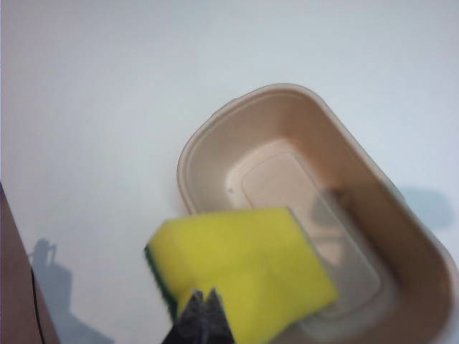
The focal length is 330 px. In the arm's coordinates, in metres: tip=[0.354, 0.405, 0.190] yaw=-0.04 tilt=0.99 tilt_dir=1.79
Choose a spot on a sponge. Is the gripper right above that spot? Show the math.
Sponge: pixel (254, 254)
Going straight down, the gripper lands at: (276, 301)
Gap right in the picture: about -0.012 m
Gap up in the picture: about 0.024 m
Picture right, in the arm's axes = (cos(yaw), sin(yaw)) = (cos(-0.04), sin(-0.04)) = (0.999, -0.040)
Picture up, in the arm's axes = (-sin(yaw), cos(yaw)) = (0.040, 0.999)
Move = gap right * picture right + gap up * picture up = -0.012 * (0.999, -0.040) + 0.024 * (0.040, 0.999) = (-0.011, 0.024) m
New position = tip + move = (0.354, 0.405) + (-0.011, 0.024) = (0.343, 0.429) m
Length of the move = sqrt((-0.011)^2 + 0.024^2) = 0.026 m
Lined up (within 0.02 m)? 0.026 >= 0.02, so no
